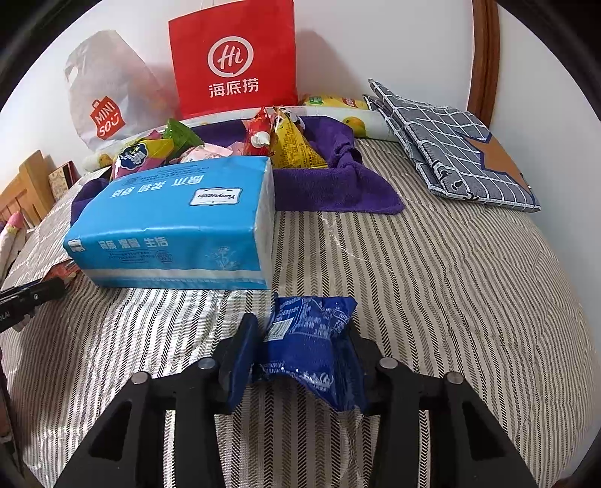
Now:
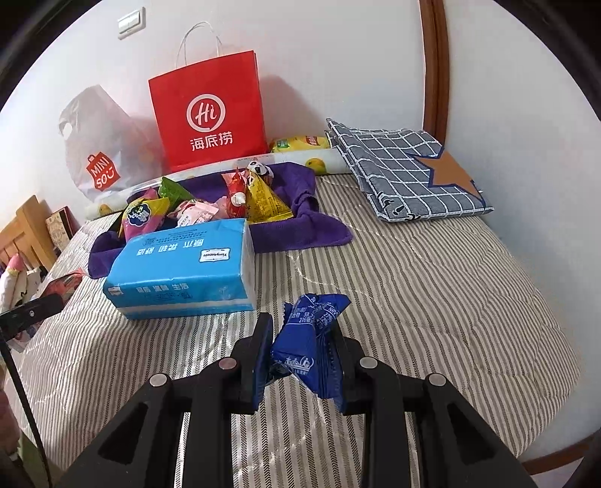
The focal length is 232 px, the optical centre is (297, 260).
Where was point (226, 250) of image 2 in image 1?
[235, 191]
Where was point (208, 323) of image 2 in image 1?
[197, 303]
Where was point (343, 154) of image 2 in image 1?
[386, 118]
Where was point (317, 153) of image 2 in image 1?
[356, 113]
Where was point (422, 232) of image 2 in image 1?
[479, 217]
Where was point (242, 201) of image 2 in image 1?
[266, 142]
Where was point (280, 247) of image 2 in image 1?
[311, 205]
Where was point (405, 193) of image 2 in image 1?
[460, 169]
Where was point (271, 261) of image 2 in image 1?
[297, 223]
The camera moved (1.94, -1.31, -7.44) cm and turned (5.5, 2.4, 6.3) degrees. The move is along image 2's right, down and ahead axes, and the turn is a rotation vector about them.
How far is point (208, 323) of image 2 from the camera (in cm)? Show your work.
Match in image 1: (197, 303)
Lens distortion: too large to triangulate
Depth ≈ 20.6 cm
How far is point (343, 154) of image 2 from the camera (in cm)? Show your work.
Match in image 1: (386, 118)
Lens distortion: too large to triangulate
Depth ≈ 41.4 cm
